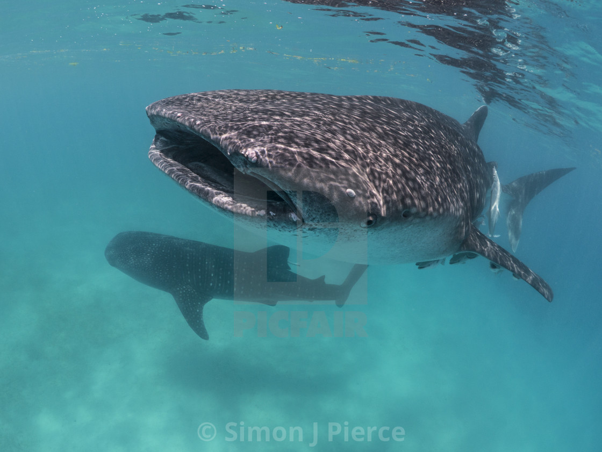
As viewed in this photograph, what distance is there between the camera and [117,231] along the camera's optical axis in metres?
17.9

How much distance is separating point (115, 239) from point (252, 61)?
80.1 feet

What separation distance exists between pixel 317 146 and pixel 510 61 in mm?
16355

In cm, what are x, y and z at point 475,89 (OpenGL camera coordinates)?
(1137, 890, -2136)

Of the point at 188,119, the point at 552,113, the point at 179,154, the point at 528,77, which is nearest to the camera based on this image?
the point at 188,119

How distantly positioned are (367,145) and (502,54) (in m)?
15.3

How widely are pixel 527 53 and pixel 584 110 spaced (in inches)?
300

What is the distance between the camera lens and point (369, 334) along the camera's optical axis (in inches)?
503

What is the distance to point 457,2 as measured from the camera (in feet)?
33.6

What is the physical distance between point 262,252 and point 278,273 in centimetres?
67

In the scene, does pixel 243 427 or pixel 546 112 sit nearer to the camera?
pixel 243 427

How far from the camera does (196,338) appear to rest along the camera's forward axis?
420 inches

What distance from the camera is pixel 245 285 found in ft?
24.5

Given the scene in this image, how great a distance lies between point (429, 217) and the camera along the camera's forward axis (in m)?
2.49

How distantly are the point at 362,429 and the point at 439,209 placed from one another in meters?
8.82

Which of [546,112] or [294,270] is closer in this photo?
[294,270]

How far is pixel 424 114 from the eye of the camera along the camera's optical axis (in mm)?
3842

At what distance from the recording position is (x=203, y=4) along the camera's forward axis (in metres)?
16.2

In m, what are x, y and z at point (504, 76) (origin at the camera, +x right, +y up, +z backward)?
(9.92, 7.30, -15.95)

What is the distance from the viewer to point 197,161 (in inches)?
97.2

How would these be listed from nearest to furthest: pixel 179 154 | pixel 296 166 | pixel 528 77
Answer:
pixel 296 166, pixel 179 154, pixel 528 77

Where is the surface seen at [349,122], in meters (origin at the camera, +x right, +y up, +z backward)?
(0.36, 0.77, -2.46)

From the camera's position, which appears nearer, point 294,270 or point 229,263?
point 229,263
